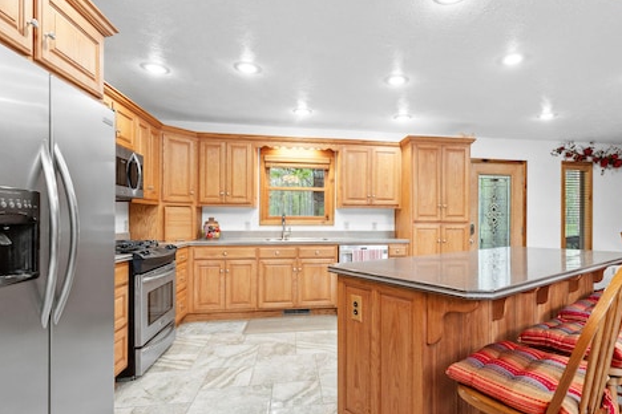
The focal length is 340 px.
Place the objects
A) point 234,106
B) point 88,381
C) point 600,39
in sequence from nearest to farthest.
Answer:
point 88,381 → point 600,39 → point 234,106

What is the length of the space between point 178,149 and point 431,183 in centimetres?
320

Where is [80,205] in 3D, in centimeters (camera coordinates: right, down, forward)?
(-99, -1, 165)

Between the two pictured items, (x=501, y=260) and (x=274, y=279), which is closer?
(x=501, y=260)

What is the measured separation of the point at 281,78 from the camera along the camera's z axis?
3.26 meters

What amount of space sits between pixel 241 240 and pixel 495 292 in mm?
3696

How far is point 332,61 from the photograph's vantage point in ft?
9.36

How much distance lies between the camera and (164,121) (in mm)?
4879

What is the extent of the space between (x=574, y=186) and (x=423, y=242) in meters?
3.11

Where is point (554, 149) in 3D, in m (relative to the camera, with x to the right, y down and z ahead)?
(4.03, -0.95, 5.12)

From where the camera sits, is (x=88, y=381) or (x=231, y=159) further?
(x=231, y=159)

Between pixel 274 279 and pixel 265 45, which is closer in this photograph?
pixel 265 45

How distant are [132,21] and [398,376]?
268cm

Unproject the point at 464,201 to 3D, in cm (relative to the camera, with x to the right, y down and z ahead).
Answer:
(212, -8, 442)

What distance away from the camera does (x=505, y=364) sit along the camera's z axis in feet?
3.69

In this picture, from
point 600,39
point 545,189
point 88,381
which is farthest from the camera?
point 545,189

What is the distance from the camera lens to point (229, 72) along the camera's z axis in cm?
319

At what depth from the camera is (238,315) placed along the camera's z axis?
4.29 metres

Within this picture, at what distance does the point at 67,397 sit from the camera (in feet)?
5.12

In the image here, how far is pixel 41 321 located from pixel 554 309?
2622mm

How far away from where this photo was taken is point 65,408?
1.55 m

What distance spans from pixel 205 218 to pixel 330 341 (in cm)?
253

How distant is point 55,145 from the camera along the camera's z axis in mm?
1499
